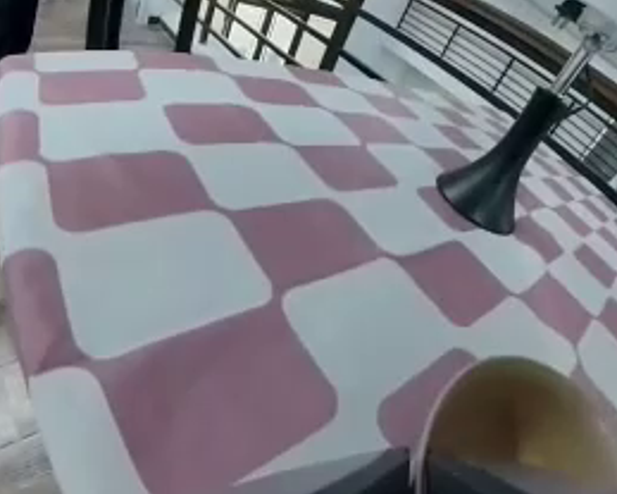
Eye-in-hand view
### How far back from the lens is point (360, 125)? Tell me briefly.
About 0.389 m from the camera.

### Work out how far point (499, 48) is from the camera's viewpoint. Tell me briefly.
That's 5.520 m.

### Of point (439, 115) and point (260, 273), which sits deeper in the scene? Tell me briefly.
It would be point (439, 115).

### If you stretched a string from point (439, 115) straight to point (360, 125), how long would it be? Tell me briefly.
roughly 0.230 m

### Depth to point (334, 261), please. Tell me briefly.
Its depth is about 0.217 m.

